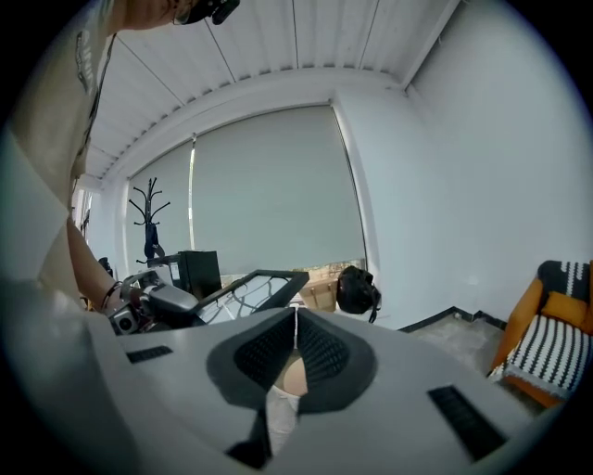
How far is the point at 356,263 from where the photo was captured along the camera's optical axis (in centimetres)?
122.1

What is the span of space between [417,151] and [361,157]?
2.109 feet

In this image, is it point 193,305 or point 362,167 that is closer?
point 193,305

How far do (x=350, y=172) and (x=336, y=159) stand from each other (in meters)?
0.18

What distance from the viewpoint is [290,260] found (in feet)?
3.98

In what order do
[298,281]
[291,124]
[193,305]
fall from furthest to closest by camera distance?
[291,124] → [298,281] → [193,305]

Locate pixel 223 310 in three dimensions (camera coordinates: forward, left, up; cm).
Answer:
(14.6, 8.9, -8.9)

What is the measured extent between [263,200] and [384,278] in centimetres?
122.0

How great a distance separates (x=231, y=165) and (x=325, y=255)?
1.29 metres

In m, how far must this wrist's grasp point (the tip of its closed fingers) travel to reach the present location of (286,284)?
0.09

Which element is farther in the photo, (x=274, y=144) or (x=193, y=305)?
(x=274, y=144)

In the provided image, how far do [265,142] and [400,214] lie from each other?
142.6 cm

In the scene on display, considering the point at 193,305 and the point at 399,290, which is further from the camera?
the point at 399,290

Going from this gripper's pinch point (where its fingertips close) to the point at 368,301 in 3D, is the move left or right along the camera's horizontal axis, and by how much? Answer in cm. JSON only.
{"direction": "right", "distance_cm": 51.6}

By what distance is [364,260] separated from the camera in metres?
1.19

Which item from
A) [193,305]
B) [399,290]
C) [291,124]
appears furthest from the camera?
[291,124]

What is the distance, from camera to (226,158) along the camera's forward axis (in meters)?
1.27

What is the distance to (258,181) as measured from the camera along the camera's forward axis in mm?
1243

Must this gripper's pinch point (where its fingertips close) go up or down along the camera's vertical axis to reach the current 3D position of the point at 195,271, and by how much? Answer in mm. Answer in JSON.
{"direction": "down", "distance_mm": 172}

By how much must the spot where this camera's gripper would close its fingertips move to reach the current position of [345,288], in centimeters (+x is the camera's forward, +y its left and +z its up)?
(85.1, -35.1, -32.0)

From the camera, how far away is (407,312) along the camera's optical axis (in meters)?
0.95

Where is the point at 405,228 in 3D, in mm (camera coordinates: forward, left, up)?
(965, -866, 66)

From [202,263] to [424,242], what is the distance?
175.7 centimetres

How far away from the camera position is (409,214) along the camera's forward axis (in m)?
0.96

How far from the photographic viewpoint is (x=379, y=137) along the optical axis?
990 millimetres

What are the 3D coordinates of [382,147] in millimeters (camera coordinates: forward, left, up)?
(988, -733, 774)

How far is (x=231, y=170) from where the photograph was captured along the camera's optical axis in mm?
1262
